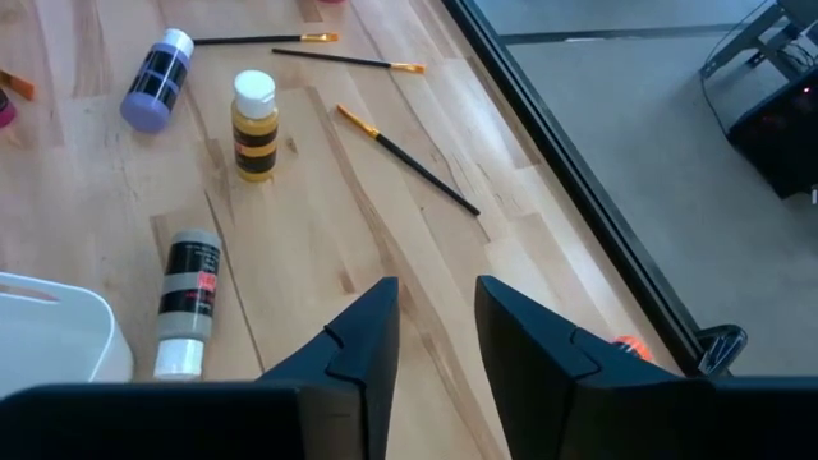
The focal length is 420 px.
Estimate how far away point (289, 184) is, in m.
0.371
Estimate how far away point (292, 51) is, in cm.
44.2
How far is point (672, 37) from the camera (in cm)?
259.1
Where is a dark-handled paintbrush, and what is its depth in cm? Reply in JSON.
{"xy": [396, 151], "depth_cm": 41.9}
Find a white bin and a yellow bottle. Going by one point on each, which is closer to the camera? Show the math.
White bin: at (64, 345), depth ≈ 26.1 cm
Yellow bottle: at (253, 109), depth ≈ 29.1 cm
Compare the depths: 26.1 < 29.1
Answer: white bin
